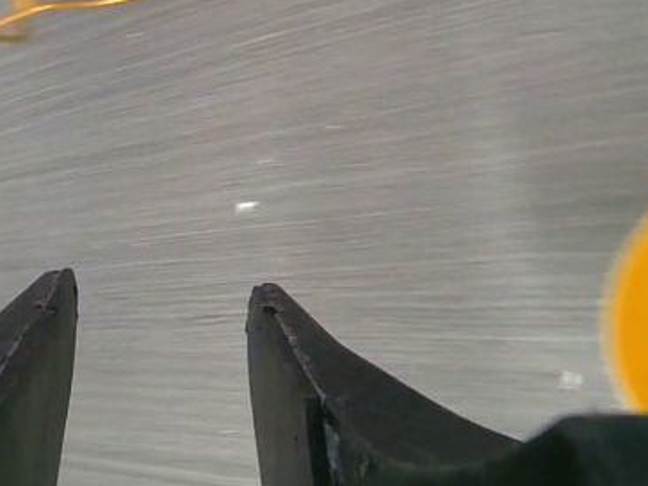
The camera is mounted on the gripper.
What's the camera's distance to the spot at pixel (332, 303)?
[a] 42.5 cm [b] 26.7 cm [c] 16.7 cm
a
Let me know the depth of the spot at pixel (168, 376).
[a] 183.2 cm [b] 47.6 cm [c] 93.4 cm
b
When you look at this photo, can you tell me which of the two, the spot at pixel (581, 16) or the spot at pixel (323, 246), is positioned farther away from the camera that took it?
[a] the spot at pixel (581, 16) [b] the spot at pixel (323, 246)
b
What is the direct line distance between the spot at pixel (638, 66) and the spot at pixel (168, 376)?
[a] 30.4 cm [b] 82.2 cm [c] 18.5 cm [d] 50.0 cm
a
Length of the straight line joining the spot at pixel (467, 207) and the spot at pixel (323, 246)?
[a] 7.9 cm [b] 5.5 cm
a
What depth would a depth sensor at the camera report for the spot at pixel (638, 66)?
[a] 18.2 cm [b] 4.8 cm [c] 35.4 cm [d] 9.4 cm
c
